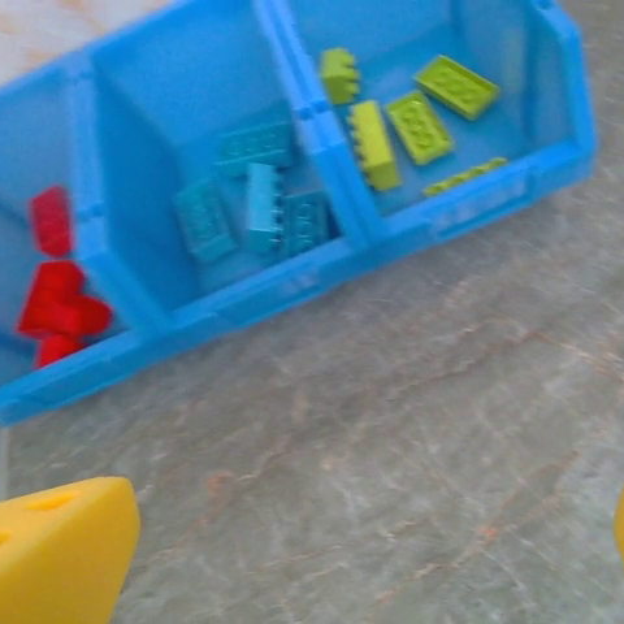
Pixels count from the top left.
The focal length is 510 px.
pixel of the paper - paper not found
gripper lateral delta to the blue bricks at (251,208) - left: 3.7 inches
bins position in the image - (284,280)
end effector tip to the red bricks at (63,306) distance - 15.4 inches
